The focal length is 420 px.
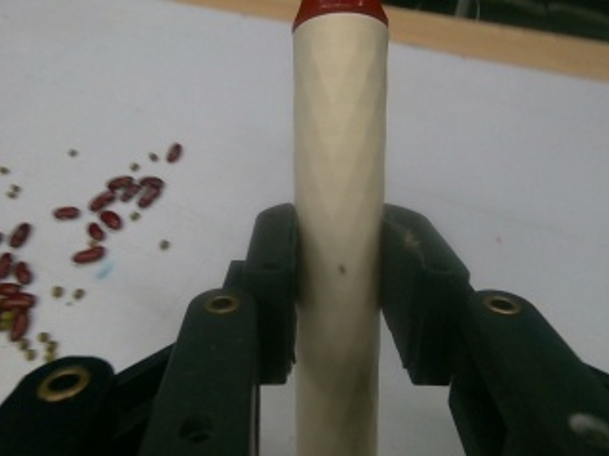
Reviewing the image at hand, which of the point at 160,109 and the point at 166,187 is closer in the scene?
the point at 166,187

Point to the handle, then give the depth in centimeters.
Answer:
(339, 236), 9.0 centimeters

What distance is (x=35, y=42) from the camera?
1.226 ft

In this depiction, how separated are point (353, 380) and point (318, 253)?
0.099 feet

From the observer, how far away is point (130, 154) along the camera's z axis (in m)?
0.273

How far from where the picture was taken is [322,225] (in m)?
0.091

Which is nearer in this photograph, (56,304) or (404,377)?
(404,377)

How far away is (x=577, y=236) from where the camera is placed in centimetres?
21.7

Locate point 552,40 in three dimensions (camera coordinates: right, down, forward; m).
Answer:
(0.219, -0.166, 0.362)

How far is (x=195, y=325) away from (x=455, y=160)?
0.741ft

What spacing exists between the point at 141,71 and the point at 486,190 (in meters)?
0.276

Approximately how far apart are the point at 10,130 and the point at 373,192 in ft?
1.027

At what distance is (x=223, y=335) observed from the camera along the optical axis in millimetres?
65

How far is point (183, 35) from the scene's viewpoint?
366 millimetres

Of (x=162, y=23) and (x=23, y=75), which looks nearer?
(x=23, y=75)

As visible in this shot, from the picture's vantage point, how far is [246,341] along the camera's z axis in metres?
0.064

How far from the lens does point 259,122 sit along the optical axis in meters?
0.286

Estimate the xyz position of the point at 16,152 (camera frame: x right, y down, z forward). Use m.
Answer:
(-0.197, -0.051, 0.280)
